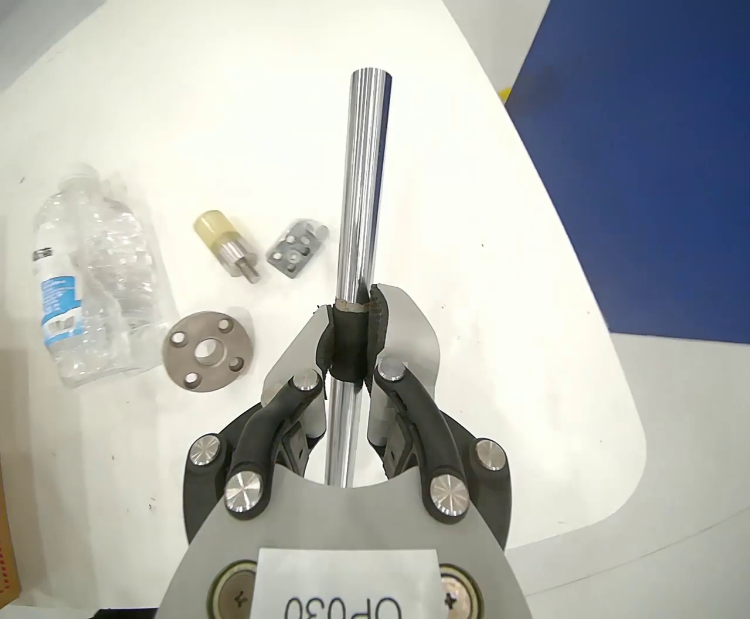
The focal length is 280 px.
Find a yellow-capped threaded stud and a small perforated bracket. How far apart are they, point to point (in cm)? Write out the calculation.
Yellow-capped threaded stud: at (225, 242), depth ≈ 20.2 cm
Small perforated bracket: at (297, 250), depth ≈ 20.4 cm
Offset across the image ≈ 5.1 cm
Depth offset = 20.4 - 20.2 = 0.2 cm
Straight-line distance = √(offset across the image² + depth offset²) = √(5.1² + 0.2²) = 5.1 cm
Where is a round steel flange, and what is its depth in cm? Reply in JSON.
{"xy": [208, 350], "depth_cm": 20.0}
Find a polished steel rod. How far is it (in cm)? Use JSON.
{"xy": [367, 175], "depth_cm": 10.2}
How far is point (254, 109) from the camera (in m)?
0.224
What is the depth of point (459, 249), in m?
0.191
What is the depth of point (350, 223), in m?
0.108
